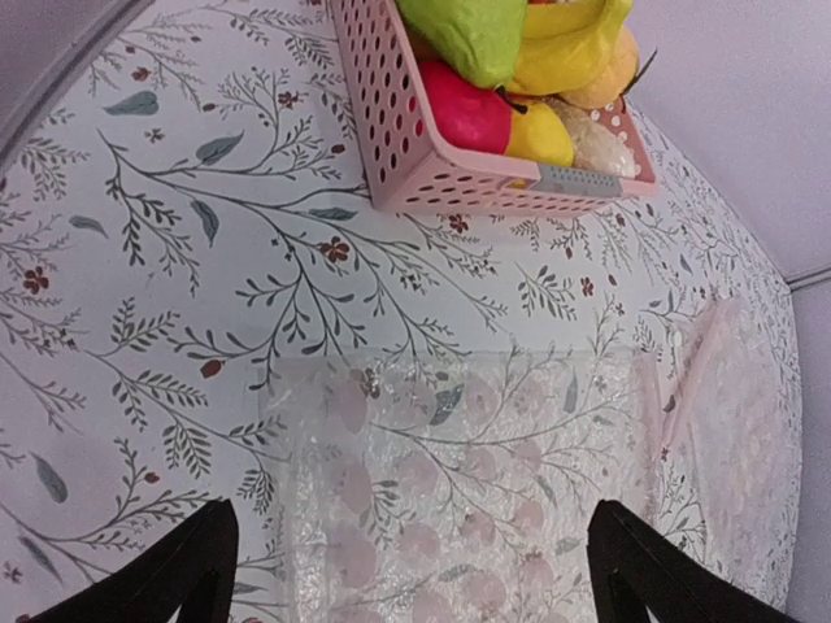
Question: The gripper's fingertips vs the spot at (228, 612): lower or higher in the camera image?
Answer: The gripper's fingertips are higher in the camera image.

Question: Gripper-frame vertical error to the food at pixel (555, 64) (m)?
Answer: The gripper's vertical error to the food at pixel (555, 64), expressed in its own frame, is 0.118 metres up.

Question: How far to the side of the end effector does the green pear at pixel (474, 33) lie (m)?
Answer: Approximately 0.030 metres to the right.

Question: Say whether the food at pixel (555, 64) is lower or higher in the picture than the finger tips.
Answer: In the picture, the food at pixel (555, 64) appears higher than the finger tips.

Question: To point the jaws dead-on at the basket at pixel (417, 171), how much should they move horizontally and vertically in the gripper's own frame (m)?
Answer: In the tool frame, pointing the fingers straight at the basket at pixel (417, 171) calls for a shift of 0.002 metres to the right and 0.056 metres up.

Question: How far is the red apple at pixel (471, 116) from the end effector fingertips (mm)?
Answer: About 195 millimetres from the red apple at pixel (471, 116).

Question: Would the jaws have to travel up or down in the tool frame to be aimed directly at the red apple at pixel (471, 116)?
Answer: To aim directly at the red apple at pixel (471, 116), the end effector must shift, in its own frame, up.

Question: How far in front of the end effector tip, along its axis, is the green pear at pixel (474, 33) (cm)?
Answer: Something like 16.5 centimetres.

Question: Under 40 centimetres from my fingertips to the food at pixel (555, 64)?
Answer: yes

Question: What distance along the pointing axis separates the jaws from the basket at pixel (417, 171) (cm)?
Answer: 15.4 centimetres ahead.

